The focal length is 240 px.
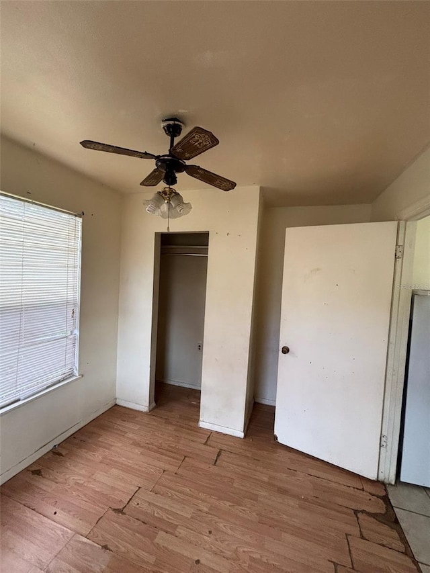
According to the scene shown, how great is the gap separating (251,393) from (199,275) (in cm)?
161

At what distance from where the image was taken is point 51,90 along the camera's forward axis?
3.84ft

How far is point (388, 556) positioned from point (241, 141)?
262 centimetres

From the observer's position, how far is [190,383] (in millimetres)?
3377

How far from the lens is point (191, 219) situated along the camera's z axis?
2447 mm

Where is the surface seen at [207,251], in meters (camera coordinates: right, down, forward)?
(-0.10, -0.47, 3.18)

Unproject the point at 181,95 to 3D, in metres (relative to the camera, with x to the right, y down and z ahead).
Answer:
(-0.16, -0.92, 1.15)

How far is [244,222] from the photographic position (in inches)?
89.5

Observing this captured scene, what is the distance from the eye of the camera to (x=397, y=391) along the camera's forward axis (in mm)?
1863

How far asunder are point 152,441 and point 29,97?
2639 mm

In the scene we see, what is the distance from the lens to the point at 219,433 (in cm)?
241

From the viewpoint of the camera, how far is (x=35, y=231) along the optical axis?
1.85 metres

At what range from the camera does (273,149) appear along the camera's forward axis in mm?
1609

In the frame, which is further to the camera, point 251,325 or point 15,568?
point 251,325

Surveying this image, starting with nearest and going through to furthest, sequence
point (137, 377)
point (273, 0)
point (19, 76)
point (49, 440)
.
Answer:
point (273, 0) < point (19, 76) < point (49, 440) < point (137, 377)

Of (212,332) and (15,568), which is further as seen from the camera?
(212,332)

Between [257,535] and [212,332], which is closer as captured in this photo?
[257,535]

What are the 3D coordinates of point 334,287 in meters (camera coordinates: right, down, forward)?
(1.02, 0.01, 2.04)

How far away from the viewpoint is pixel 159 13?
2.61ft

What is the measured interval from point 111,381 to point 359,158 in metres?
3.16

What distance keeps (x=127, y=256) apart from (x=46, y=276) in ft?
2.88

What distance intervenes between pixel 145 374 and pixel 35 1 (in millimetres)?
2718

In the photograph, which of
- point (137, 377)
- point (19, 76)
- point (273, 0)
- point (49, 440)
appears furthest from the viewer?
point (137, 377)
